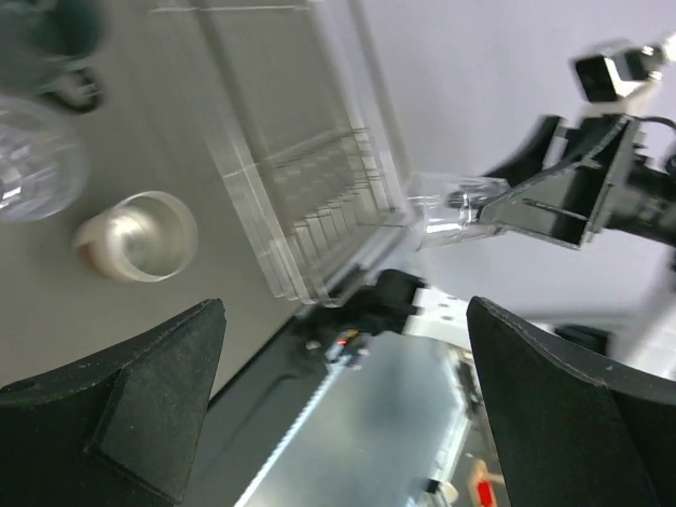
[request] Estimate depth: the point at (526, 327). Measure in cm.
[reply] 10.9 cm
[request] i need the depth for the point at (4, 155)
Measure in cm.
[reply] 35.3 cm
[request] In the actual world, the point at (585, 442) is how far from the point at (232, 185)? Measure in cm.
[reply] 52.3 cm
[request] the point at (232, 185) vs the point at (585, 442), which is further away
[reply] the point at (232, 185)
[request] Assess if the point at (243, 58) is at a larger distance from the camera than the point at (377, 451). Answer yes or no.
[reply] no
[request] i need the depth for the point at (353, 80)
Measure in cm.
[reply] 79.0 cm
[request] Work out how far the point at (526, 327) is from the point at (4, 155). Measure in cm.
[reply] 42.2 cm
